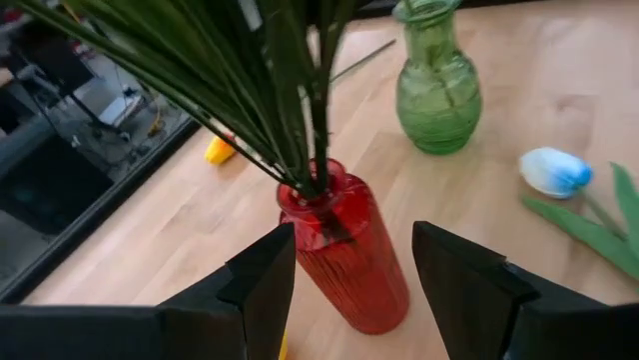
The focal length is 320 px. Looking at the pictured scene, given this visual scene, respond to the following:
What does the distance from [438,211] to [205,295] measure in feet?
0.801

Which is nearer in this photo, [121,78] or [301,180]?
[301,180]

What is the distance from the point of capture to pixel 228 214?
36.2 centimetres

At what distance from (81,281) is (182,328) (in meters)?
0.432

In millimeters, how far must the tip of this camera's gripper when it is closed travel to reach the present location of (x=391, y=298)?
107

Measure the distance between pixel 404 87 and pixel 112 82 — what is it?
3.940 m

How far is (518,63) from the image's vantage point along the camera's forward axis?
0.366 m

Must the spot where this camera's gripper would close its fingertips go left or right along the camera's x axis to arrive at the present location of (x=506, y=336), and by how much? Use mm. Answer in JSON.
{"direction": "right", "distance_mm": 24}

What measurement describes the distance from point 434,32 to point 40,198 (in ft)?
8.567

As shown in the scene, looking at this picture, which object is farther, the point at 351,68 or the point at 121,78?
the point at 121,78

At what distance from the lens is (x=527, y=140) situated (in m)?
0.290

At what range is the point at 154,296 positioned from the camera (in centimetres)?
31.7

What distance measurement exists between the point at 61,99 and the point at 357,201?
11.414 feet

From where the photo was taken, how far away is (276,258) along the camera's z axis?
8.0 centimetres

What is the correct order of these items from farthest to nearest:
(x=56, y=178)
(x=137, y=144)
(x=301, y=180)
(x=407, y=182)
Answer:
(x=137, y=144)
(x=56, y=178)
(x=407, y=182)
(x=301, y=180)

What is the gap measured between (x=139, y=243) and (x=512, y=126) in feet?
1.393

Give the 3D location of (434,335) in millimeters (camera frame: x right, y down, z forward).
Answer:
(74, 100, 211)

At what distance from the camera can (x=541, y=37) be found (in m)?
0.383

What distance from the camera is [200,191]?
0.409 metres

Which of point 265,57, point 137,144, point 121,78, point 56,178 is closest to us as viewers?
point 265,57

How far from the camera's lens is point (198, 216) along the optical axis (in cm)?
37.7

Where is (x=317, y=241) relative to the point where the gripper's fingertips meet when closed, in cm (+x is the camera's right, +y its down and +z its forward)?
(-1.2, 0.7, 3.4)

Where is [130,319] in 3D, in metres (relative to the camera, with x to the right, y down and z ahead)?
(-0.021, 0.015, 0.035)

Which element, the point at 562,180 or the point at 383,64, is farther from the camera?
the point at 383,64

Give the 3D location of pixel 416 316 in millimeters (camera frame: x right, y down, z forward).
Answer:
(65, 92, 222)

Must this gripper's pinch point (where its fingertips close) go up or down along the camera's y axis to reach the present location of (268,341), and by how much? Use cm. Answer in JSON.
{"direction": "down", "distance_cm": 1.8}

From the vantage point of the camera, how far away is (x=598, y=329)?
0.135 ft
